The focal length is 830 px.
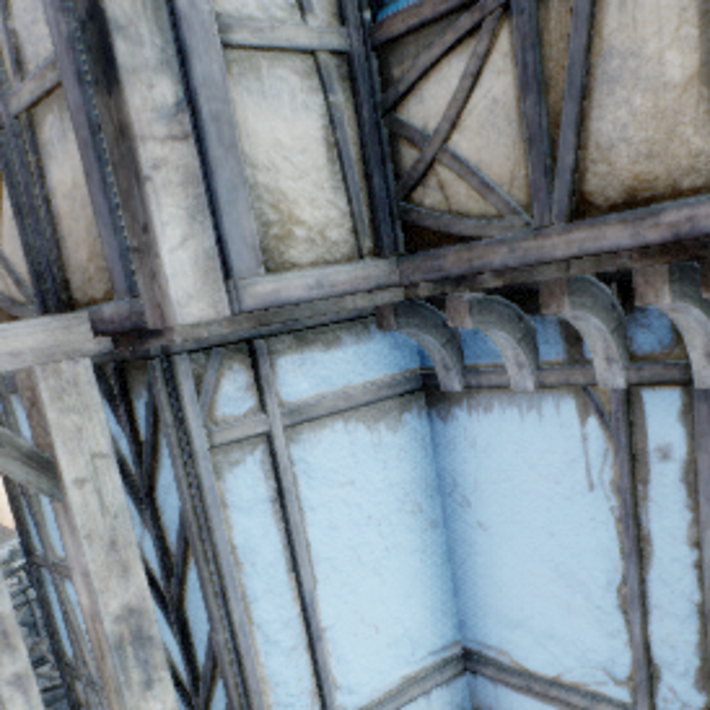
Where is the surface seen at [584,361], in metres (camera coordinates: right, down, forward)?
(1.10, 0.06, 3.98)

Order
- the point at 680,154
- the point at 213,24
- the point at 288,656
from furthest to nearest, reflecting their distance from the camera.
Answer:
the point at 288,656 > the point at 213,24 > the point at 680,154

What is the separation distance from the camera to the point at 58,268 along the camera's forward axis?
4022 mm

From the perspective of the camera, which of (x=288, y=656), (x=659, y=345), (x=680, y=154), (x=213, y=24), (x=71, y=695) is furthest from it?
(x=71, y=695)

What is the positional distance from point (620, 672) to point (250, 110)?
3.19 metres

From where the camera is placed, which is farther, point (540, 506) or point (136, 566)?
point (540, 506)

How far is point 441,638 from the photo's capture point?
4.88m

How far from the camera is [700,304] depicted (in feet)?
10.6

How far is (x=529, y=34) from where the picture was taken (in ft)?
10.6

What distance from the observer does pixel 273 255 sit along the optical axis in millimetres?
3578

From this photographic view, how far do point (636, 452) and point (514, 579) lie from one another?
1.17m

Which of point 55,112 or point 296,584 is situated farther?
point 296,584

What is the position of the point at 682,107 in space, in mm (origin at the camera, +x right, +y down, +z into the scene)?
(1066, -766, 2841)

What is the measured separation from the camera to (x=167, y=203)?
10.9 ft

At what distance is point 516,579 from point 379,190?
2.22 m

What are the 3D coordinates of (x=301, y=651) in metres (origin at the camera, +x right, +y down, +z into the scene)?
(-0.28, 1.60, 4.24)

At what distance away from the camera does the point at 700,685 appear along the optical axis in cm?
370

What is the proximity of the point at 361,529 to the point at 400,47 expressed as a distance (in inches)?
92.8

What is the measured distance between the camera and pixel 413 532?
15.7 ft

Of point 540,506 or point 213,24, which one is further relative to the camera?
point 540,506

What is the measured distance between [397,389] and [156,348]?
143 centimetres

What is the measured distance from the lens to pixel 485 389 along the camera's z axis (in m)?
4.50

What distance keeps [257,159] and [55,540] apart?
345 cm
